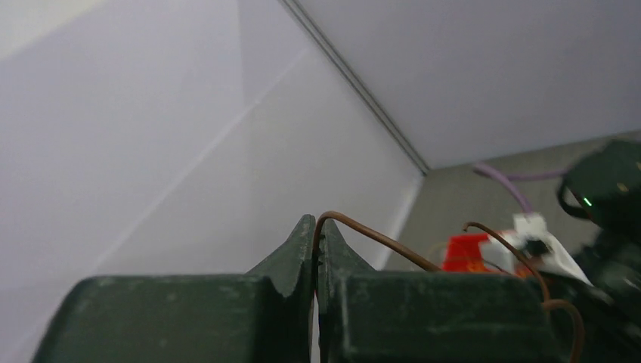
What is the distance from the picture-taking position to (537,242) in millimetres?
271

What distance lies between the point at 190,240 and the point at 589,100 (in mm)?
935

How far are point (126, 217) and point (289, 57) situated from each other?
585 mm

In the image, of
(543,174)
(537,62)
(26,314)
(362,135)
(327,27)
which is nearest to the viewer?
(26,314)

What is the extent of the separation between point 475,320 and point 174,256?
2.397ft

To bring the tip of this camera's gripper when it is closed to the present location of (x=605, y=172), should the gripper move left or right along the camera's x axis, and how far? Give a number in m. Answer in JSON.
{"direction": "right", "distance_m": 0.242}

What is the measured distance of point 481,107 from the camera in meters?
0.871

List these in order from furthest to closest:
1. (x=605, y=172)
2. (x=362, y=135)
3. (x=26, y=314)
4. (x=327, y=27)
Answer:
1. (x=362, y=135)
2. (x=327, y=27)
3. (x=26, y=314)
4. (x=605, y=172)

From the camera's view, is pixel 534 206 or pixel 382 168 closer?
pixel 534 206

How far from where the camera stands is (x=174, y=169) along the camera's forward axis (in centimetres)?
70.5

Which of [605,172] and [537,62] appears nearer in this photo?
[605,172]

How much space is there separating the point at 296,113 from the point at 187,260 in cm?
46.5

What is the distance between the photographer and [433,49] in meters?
0.822

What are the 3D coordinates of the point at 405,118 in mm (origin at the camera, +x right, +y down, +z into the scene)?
(270, -206, 1032)

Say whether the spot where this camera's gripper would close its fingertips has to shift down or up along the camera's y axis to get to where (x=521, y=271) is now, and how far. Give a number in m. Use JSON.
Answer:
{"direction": "down", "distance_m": 0.064}

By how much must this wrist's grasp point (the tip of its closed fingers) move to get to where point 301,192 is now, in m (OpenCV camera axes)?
(-0.047, 0.005, 0.716)

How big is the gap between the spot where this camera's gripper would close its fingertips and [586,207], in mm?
261

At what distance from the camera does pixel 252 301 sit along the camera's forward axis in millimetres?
35

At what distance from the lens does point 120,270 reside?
0.619 m

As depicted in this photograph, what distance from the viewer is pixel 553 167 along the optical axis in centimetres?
78.0

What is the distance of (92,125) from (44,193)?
15.2 centimetres

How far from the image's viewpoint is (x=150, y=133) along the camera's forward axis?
0.689 m

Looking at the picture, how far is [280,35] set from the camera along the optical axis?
914mm

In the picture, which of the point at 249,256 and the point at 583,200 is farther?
the point at 249,256

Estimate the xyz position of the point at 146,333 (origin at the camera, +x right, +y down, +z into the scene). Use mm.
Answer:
(-17, 14, 31)

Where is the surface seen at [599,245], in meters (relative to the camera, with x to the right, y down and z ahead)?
(0.257, 0.057, 0.297)

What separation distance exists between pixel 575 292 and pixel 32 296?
0.763 metres
